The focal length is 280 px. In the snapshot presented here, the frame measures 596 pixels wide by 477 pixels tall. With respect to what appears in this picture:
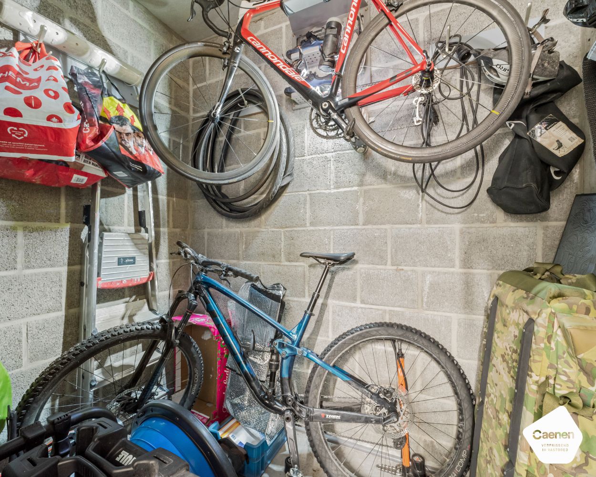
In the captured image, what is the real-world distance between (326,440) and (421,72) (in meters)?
1.78

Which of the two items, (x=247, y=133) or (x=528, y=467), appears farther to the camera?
(x=247, y=133)

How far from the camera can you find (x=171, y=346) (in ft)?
4.66

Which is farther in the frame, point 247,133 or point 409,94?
point 247,133

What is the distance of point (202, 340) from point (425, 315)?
1.32 meters

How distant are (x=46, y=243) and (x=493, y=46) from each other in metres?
2.26

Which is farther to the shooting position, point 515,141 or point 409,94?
point 409,94

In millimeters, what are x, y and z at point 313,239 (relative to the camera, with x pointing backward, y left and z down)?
(-1720, -94, 7)

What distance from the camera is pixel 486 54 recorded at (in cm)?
121

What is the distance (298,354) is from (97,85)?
1661mm

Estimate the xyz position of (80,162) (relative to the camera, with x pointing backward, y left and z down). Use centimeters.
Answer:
(-129, 100, -35)

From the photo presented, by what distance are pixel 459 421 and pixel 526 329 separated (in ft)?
2.32

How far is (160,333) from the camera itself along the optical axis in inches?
56.9

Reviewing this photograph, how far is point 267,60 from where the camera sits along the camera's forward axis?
1.37m

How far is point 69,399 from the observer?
1.41 meters

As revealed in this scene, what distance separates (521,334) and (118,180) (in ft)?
6.08

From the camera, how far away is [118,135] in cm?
137

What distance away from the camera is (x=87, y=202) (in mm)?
1538

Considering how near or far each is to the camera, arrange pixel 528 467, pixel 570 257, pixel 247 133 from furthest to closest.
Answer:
1. pixel 247 133
2. pixel 570 257
3. pixel 528 467

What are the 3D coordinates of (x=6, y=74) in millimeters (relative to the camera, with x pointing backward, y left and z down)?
(-1045, 1077, -607)

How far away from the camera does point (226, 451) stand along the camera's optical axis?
4.53ft

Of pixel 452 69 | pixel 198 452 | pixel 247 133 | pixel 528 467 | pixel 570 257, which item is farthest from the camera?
pixel 247 133

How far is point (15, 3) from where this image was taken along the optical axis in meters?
1.18
